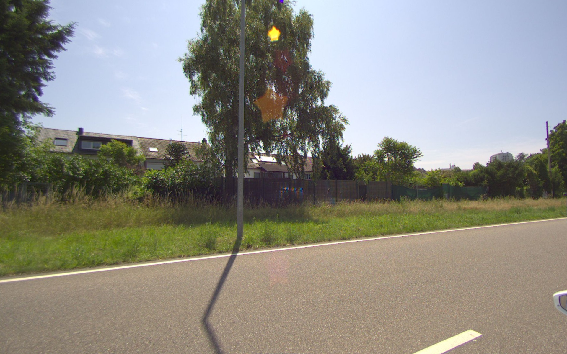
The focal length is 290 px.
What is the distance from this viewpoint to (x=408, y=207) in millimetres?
15398

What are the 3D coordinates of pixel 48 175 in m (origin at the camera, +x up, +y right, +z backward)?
(0.16, -11.76, -14.42)

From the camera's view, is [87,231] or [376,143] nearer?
[87,231]

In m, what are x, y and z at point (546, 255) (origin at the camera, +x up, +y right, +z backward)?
(-1.57, 5.58, -6.21)

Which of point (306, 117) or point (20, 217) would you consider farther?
point (306, 117)

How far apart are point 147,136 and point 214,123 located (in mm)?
36500

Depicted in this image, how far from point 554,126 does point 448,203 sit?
184 ft

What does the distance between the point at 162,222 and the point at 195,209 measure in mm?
1759

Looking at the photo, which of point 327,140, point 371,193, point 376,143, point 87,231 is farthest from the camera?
point 376,143

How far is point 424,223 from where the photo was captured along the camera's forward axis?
34.3 feet

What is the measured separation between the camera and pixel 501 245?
7100mm

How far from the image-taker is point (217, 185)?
18300mm

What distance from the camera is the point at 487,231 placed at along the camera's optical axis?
944cm

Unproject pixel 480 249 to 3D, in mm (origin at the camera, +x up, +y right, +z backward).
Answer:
(-1557, 4470, -6667)

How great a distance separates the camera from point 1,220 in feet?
24.5

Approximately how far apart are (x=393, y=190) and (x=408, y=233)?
1774cm

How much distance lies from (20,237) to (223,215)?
222 inches

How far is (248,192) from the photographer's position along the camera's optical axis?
18924 mm

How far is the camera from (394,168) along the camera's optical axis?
25069mm

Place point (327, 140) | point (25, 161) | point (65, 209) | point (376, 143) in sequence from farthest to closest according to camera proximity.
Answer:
point (376, 143) > point (327, 140) > point (25, 161) > point (65, 209)

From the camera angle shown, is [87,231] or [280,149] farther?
[280,149]

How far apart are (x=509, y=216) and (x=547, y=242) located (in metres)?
6.09

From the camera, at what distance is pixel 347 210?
13.5 meters
